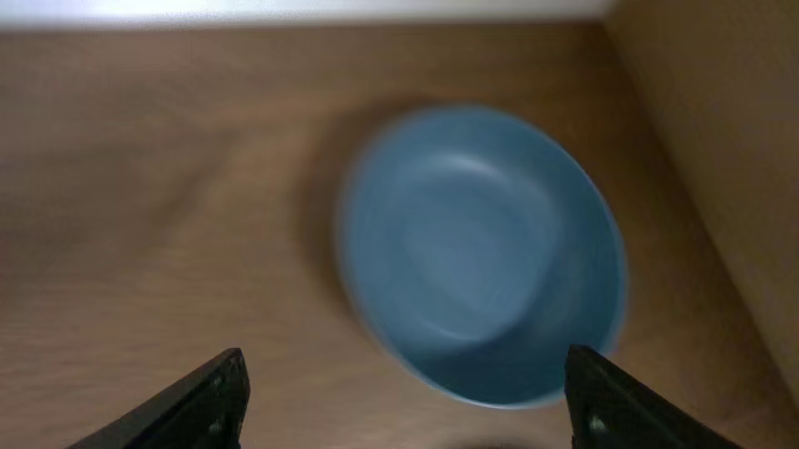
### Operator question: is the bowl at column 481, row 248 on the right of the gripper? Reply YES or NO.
YES

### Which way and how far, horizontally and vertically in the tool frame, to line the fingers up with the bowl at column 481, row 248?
Go 6.4 cm right and 7.5 cm down.

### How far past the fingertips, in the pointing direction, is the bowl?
I'd say 20.2 cm.

